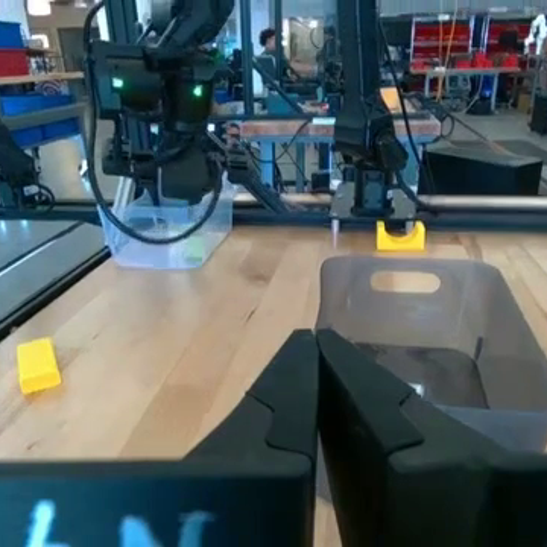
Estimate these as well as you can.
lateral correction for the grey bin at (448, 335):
Right.
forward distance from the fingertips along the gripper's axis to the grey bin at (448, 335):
0.28 meters.
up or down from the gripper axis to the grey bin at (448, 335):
Down.
